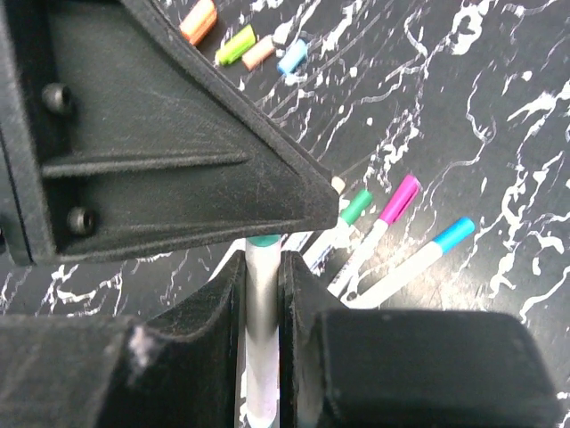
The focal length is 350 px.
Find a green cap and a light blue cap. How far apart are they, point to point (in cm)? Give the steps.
Green cap: pixel (238, 45), depth ≈ 32.3 cm
Light blue cap: pixel (464, 226), depth ≈ 25.6 cm
Difference across the image ≈ 24.2 cm
Depth difference = 32.3 − 25.6 = 6.7 cm
Distance = √(difference across the image² + depth difference²) = √(24.2² + 6.7²) = 25.1 cm
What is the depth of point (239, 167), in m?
0.098
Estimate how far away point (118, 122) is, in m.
0.089
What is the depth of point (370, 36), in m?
0.307
